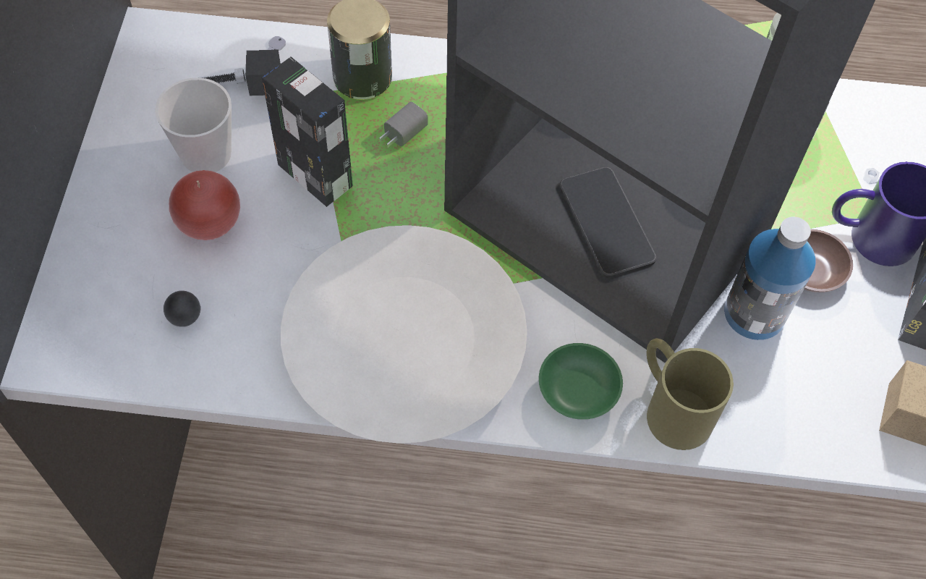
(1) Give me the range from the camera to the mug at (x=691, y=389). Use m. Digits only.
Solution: 1.28
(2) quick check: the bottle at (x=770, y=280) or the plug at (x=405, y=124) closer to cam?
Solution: bottle
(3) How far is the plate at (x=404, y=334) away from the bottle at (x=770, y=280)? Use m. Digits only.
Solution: 0.40
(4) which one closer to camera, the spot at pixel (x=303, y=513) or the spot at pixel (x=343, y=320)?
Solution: spot at pixel (x=343, y=320)
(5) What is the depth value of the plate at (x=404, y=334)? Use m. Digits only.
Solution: 1.32
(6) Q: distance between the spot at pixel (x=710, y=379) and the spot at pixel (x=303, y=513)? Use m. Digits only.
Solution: 0.99
